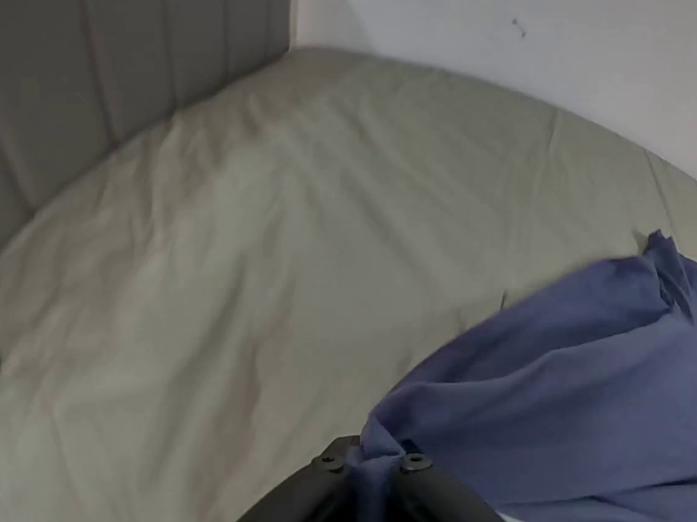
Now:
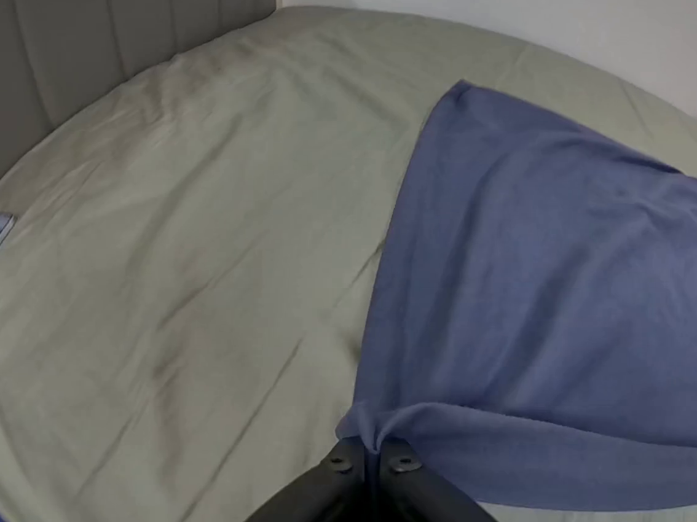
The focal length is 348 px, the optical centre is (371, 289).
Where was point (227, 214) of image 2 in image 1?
[238, 441]
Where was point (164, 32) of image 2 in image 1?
[161, 87]
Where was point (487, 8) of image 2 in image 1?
[516, 66]
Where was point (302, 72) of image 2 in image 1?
[315, 177]
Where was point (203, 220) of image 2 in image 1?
[212, 445]
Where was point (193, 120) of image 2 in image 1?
[189, 255]
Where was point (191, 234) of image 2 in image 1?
[202, 464]
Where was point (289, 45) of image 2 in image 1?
[301, 120]
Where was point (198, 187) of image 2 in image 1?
[201, 388]
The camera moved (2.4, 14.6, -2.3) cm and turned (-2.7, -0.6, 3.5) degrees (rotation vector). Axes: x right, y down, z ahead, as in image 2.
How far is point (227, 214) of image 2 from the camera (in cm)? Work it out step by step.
Match in image 1: (238, 441)
Lens distortion: too large to triangulate
Depth ≈ 22.8 cm
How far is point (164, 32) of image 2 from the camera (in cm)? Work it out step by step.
Match in image 1: (161, 87)
Lens distortion: too large to triangulate
Depth ≈ 45.4 cm
